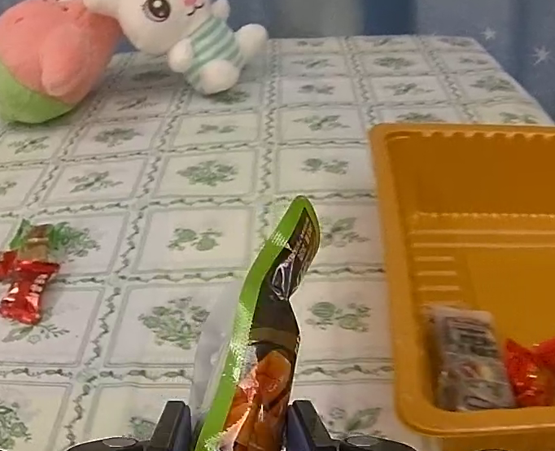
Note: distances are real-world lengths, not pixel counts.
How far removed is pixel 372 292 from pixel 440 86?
0.344 m

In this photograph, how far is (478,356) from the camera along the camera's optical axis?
0.300 metres

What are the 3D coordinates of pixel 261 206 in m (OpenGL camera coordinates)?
(-0.012, 0.015, -0.467)

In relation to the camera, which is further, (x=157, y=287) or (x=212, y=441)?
(x=157, y=287)

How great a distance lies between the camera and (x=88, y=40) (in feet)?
1.919

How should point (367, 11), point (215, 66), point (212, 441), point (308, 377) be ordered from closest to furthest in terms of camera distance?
1. point (212, 441)
2. point (308, 377)
3. point (215, 66)
4. point (367, 11)

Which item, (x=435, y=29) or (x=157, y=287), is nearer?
(x=157, y=287)

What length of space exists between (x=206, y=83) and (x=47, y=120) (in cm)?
18.1

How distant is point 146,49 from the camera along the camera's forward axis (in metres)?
0.608

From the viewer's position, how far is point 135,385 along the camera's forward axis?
329 mm

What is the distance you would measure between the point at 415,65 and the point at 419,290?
15.88 inches

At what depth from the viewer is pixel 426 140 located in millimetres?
428

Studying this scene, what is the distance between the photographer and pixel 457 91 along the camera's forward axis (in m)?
0.629

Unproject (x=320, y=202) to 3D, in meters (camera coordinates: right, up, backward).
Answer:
(0.033, 0.018, -0.465)

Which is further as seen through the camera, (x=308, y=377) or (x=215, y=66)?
(x=215, y=66)

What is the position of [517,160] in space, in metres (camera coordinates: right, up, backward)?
(0.179, 0.050, -0.428)

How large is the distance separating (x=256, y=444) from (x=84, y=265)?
329 millimetres

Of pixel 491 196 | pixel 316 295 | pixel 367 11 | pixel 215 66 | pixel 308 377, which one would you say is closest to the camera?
pixel 308 377

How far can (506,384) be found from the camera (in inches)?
11.49

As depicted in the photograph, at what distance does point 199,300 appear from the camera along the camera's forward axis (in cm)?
38.6

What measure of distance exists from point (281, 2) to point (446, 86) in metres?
0.307

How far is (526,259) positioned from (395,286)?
0.156 m

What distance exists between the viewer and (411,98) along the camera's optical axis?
0.618 m
